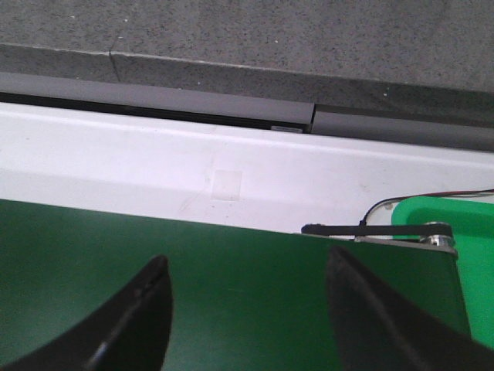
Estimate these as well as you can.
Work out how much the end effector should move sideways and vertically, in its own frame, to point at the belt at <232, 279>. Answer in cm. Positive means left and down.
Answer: (1.3, 9.8)
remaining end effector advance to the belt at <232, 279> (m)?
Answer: 0.138
